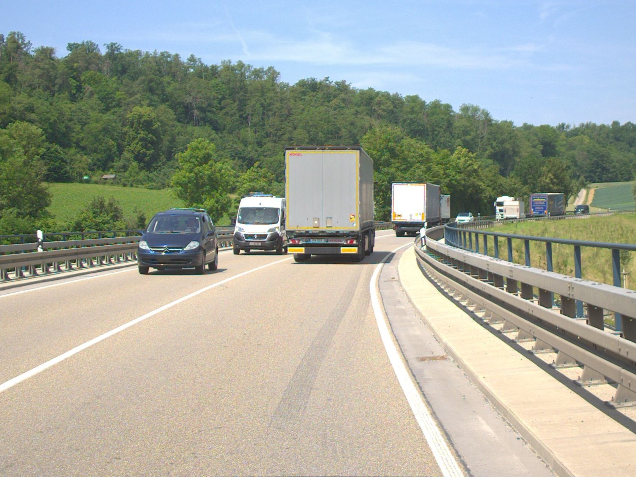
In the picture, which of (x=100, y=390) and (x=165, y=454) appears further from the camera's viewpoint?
(x=100, y=390)

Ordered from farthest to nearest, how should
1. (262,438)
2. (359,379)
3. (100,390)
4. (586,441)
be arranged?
(359,379)
(100,390)
(262,438)
(586,441)

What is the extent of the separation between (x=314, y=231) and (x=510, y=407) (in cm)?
3484

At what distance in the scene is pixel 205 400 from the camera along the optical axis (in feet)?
36.6

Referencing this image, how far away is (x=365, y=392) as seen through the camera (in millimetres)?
11810

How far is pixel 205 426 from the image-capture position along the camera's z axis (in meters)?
9.82

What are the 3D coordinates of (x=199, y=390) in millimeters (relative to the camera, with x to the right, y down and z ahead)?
(-1028, 1318, 11862)

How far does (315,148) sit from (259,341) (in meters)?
29.2

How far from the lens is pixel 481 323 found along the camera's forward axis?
1780 centimetres

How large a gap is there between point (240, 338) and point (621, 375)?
8556 millimetres

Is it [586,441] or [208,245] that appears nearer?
[586,441]

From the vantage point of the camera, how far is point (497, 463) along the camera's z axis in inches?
334

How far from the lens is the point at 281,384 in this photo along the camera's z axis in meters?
12.3

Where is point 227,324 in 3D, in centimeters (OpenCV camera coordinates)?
(-126, 119, 1891)

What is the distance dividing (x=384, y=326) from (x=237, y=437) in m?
9.74

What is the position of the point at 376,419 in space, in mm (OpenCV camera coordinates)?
(434, 1346, 10182)

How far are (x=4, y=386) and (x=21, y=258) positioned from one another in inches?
804

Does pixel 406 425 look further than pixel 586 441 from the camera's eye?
Yes

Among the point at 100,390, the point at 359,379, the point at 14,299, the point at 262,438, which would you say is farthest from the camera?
the point at 14,299

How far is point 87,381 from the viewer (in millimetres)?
12546

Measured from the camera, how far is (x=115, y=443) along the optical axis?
897 centimetres

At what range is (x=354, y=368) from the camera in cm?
1369

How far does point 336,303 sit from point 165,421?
543 inches
